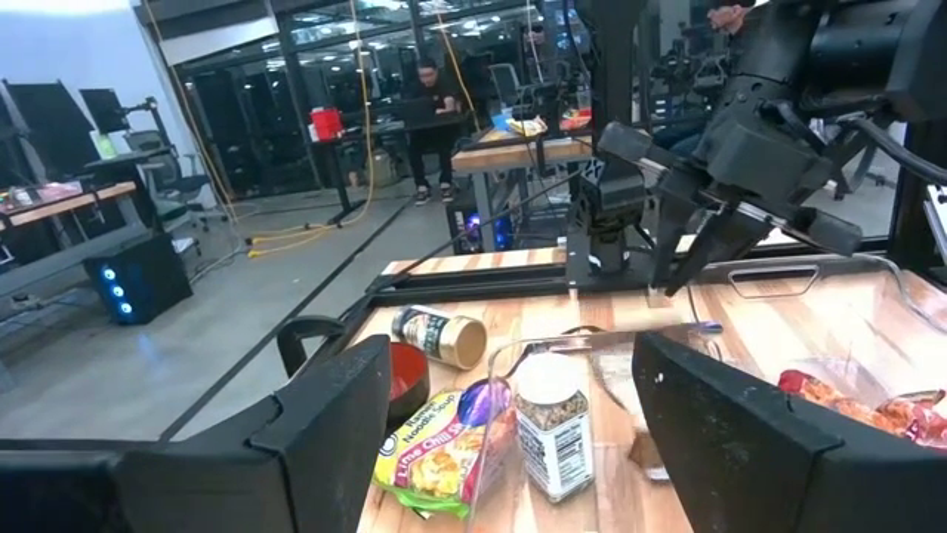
I'm curious how wide the spice jar at column 551, row 401 is.
~5.2 centimeters.
How wide do my fingers need to spread to hold the ramen noodle soup packet at column 432, row 461?
~9.0 centimeters.
Between the spice jar at column 551, row 401 and the ramen noodle soup packet at column 432, row 461, which object is physically bigger?
The ramen noodle soup packet.
I'd like the distance from the camera to the spice jar at column 551, row 401.
~33.3 centimeters.
